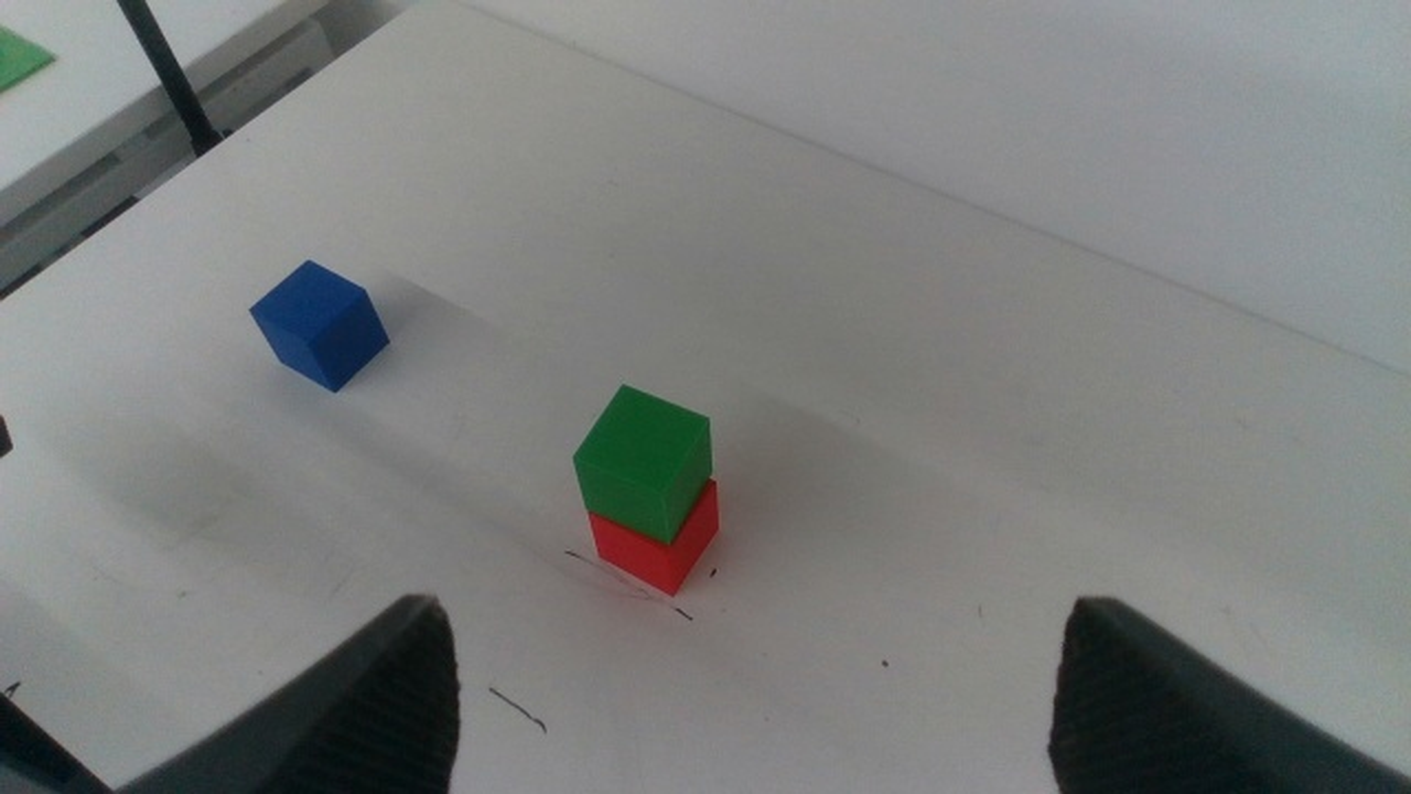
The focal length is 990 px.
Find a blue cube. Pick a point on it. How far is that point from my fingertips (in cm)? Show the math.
Where the fingertips would meet: at (752, 671), depth ≈ 11.9 cm
Blue cube: at (316, 316), depth ≈ 60.2 cm
Ahead = object depth − fingertip depth = 60.2 − 11.9 = 48.3 cm
Right of the fingertips ≈ -23.3 cm
Down from the fingertips ≈ -8.4 cm
Straight-line distance = √(ahead² + right² + down²) = √(48.3² + (-23.3)² + (-8.4)²) = 54.3 cm
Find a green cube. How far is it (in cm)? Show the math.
Pixel: (644, 453)
Opposite edges: (617, 520), (670, 401)
Size in the image = √((670 − 617)² + (520 − 401)²) = 130 px
Real size ≈ 6.6 cm
Distance from the camera = focal length × real size / size in the image = 990 × 6.6 / 130 = 50.3 cm
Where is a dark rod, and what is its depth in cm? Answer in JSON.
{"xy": [148, 36], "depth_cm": 76.8}
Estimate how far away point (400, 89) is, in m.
0.83
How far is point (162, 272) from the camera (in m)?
0.71
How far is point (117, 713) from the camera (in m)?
0.51
